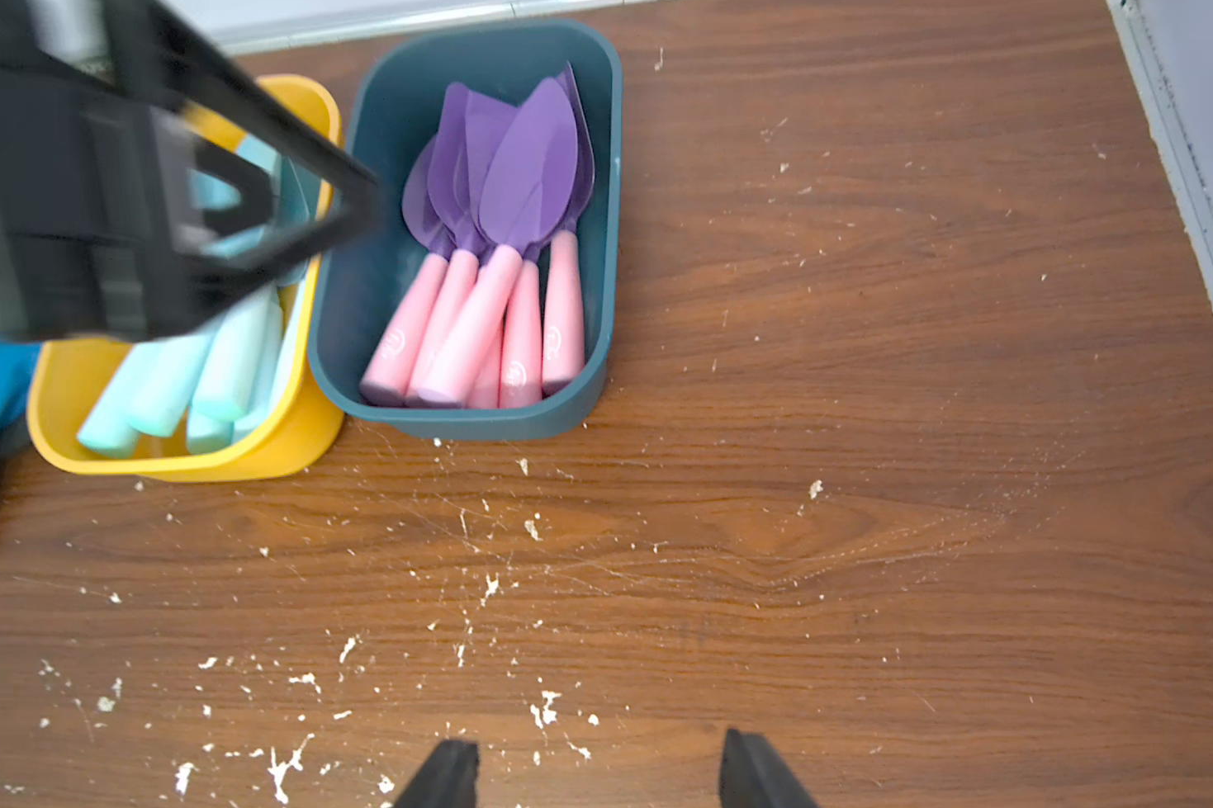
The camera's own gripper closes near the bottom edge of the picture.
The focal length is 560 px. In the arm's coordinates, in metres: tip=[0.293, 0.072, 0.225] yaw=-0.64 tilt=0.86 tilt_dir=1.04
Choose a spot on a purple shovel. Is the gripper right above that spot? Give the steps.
Purple shovel: at (530, 175)
Going straight down, the gripper lands at: (634, 726)
Error right in the picture ≈ -0.057 m
Error up in the picture ≈ 0.306 m
Picture right, in the arm's axes = (cos(yaw), sin(yaw)) = (cos(-0.64), sin(-0.64)) = (0.802, -0.597)
Picture up, in the arm's axes = (-sin(yaw), cos(yaw)) = (0.597, 0.802)
Move = error right · picture right + error up · picture up = -0.057 · (0.802, -0.597) + 0.306 · (0.597, 0.802) = (0.137, 0.279) m
New position = tip + move = (0.293, 0.072) + (0.137, 0.279) = (0.430, 0.351) m
Distance to move = √(0.137² + 0.279²) = 0.311 m
Lined up (within 0.02 m)? 0.311 ≥ 0.02, so no
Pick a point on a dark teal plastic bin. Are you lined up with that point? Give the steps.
Dark teal plastic bin: at (497, 58)
Going straight down, the gripper lands at: (634, 726)
Error right in the picture ≈ -0.075 m
Error up in the picture ≈ 0.373 m
Picture right, in the arm's axes = (cos(yaw), sin(yaw)) = (cos(-0.64), sin(-0.64)) = (0.802, -0.597)
Picture up, in the arm's axes = (-sin(yaw), cos(yaw)) = (0.597, 0.802)
Move = error right · picture right + error up · picture up = -0.075 · (0.802, -0.597) + 0.373 · (0.597, 0.802) = (0.163, 0.344) m
New position = tip + move = (0.293, 0.072) + (0.163, 0.344) = (0.456, 0.416) m
Distance to move = √(0.163² + 0.344²) = 0.381 m
Lined up (within 0.02 m)? 0.381 ≥ 0.02, so no
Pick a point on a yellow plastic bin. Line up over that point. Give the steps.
Yellow plastic bin: at (299, 429)
Going straight down, the gripper lands at: (634, 726)
Error right in the picture ≈ -0.182 m
Error up in the picture ≈ 0.141 m
Picture right, in the arm's axes = (cos(yaw), sin(yaw)) = (cos(-0.64), sin(-0.64)) = (0.802, -0.597)
Picture up, in the arm's axes = (-sin(yaw), cos(yaw)) = (0.597, 0.802)
Move = error right · picture right + error up · picture up = -0.182 · (0.802, -0.597) + 0.141 · (0.597, 0.802) = (-0.062, 0.222) m
New position = tip + move = (0.293, 0.072) + (-0.062, 0.222) = (0.231, 0.294) m
Distance to move = √((-0.062)² + 0.222²) = 0.230 m
Already lined up (within 0.02 m)? 0.230 ≥ 0.02, so no
